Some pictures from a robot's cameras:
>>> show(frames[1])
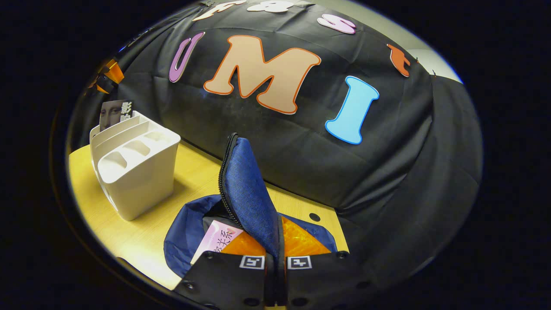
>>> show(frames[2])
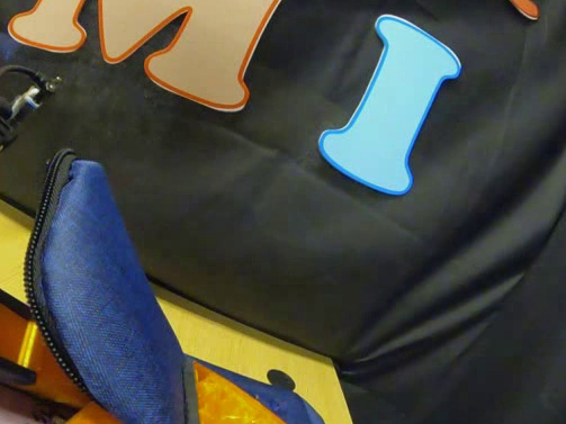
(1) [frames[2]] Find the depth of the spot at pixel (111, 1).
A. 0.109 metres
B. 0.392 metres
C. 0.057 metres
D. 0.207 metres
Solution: B
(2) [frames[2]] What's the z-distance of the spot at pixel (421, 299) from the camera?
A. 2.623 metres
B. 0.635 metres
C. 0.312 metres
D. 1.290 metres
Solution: B
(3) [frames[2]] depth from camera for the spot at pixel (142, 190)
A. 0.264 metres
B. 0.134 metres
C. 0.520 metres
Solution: C
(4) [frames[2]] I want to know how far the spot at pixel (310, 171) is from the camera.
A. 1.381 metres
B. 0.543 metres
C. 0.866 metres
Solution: B
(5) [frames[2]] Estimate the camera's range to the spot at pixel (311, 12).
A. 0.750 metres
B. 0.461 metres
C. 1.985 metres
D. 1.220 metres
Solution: B
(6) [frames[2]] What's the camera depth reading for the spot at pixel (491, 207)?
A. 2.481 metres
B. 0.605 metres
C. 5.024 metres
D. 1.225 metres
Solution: B
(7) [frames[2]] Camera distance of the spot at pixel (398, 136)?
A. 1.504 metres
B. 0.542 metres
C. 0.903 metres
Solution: B
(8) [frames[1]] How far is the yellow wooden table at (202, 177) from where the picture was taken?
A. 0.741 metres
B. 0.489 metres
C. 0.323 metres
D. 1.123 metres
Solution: B
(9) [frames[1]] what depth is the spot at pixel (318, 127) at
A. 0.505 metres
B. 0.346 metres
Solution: A
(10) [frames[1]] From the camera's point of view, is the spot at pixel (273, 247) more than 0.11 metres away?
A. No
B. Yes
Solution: A
